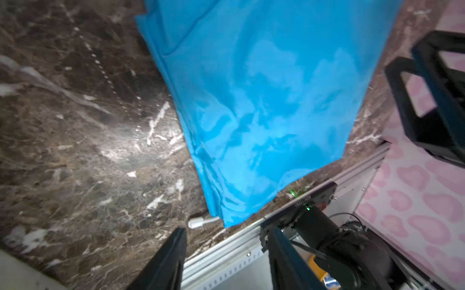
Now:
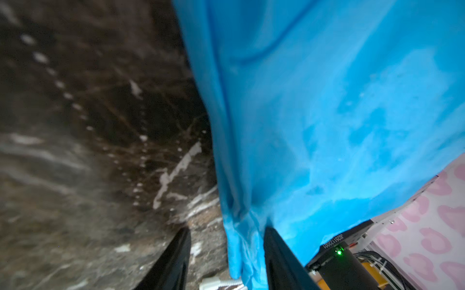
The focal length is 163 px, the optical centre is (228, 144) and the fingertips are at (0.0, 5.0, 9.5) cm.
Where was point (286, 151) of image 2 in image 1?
[219, 106]
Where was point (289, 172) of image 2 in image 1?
[225, 118]
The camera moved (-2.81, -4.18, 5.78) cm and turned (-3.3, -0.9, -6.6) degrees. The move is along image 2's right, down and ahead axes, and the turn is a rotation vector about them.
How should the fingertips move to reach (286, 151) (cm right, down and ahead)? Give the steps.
Same point in image 1: (219, 106)
Lens distortion: small
Corrected for the turn = (219, 106) rotated by (3.3, 0.9, 6.6) degrees = (226, 95)
Parallax in x = 226 - 286 = -60 px
Pixels from centre = 226 - 228 = -2 px
Depth = (focal length * move right - pixels from centre * move ahead) / parallax = (163 * (-2.81) - (-2) * 5.78) / (-60) = (-458.03 - (-11.56)) / (-60) = -446.47 / (-60) = 7.4 cm
Right of the camera = (x - centre x) * depth / focal length = (286 - 228) * 7.4 / 163 = 2.6 cm
Down from the camera = (y - centre y) * depth / focal length = (151 - 144) * 7.4 / 163 = 0.3 cm
Offset = (right, down, depth) - fingertips = (2.6, 0.3, 7.4) - (0.0, 5.0, 9.5) = (2.6, -4.7, -2.1) cm
Between the fingers? no
